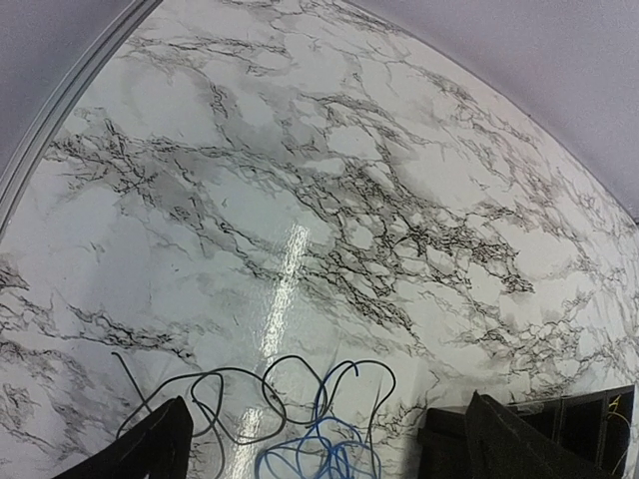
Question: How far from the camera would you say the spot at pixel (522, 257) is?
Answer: 37.8 cm

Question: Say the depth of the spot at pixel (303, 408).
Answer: 24.1 cm

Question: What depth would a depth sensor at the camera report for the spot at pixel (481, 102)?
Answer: 43.6 cm

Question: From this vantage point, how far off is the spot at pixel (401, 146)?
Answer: 34.6 cm

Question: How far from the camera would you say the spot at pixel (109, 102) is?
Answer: 24.2 cm

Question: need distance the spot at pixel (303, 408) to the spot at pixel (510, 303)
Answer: 26.4 cm

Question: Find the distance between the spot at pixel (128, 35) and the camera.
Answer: 26.5 cm

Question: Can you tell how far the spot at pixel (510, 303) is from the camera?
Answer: 34.9 cm

